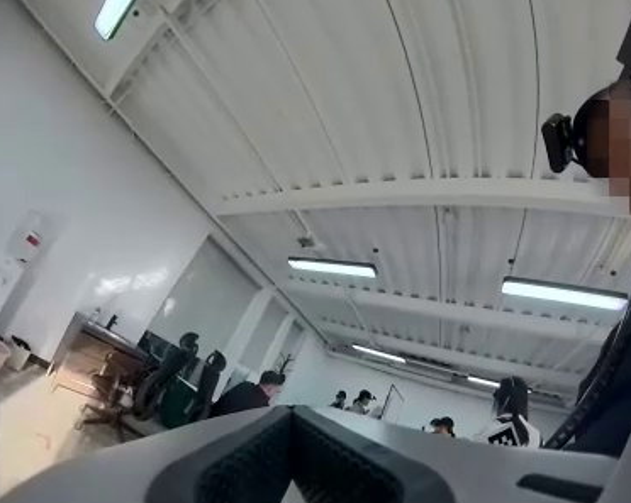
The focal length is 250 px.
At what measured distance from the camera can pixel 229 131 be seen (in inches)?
94.17

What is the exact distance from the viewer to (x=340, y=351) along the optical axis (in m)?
5.571

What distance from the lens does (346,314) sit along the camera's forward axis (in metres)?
4.924

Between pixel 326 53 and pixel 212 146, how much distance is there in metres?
1.665

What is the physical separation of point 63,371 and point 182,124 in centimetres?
281.5

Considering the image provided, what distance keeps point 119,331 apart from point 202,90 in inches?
111.50

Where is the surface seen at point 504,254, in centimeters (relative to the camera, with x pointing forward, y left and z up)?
(224.6, -183.8, 0.8)

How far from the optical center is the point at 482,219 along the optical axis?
2.078 meters

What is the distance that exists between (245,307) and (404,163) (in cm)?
358.9

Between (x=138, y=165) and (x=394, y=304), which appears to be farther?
(x=394, y=304)

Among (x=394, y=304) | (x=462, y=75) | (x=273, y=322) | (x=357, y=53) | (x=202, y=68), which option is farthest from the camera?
(x=273, y=322)

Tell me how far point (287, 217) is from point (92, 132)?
254.2cm

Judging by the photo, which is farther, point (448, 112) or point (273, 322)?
point (273, 322)

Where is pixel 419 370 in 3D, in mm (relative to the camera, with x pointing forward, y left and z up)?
(5010, -2293, -2492)

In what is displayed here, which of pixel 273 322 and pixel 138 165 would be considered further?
pixel 273 322

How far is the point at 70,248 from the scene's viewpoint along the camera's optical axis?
80.71 inches

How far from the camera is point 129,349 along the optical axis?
6.947 ft

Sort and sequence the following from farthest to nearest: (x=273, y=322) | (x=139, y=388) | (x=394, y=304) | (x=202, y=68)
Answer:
1. (x=273, y=322)
2. (x=394, y=304)
3. (x=202, y=68)
4. (x=139, y=388)

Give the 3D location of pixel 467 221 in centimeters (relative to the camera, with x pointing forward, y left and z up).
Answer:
(217.3, -135.7, 29.4)

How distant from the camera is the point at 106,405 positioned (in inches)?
70.60

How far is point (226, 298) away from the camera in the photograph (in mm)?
4065

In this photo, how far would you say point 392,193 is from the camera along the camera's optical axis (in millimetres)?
2091

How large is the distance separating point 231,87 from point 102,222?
6.665 ft
